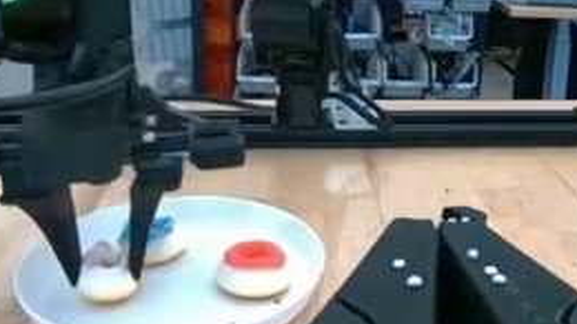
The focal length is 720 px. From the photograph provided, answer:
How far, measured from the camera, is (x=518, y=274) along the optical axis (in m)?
0.080

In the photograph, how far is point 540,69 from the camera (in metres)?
2.313

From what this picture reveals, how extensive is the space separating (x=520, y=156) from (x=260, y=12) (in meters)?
0.300

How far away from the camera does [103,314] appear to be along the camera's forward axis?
17.46 inches

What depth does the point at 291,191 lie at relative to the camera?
639 mm

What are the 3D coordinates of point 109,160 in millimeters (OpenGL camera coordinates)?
(-96, 1, -405)

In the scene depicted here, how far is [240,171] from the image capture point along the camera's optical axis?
0.688 metres

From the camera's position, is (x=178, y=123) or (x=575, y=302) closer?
(x=575, y=302)

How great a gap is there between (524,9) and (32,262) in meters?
1.770

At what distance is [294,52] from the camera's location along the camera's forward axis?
28.00 inches

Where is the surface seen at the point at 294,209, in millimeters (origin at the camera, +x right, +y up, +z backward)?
(6, -39, -601)

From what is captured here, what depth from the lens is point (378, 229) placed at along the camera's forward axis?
0.567 metres

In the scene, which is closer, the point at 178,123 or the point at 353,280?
the point at 353,280

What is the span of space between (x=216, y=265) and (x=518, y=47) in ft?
7.258

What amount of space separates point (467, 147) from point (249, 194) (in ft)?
0.841

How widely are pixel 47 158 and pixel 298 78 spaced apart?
0.372 m

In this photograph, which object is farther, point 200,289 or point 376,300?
point 200,289

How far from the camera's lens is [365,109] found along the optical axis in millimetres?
765

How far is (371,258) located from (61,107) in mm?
326

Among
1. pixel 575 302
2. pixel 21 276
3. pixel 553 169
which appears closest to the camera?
pixel 575 302

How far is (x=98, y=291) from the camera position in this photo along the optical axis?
0.455 metres

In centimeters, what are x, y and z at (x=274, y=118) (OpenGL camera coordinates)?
(-1.4, 4.8, -78.0)

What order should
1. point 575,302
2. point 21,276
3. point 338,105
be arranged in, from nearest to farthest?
1. point 575,302
2. point 21,276
3. point 338,105
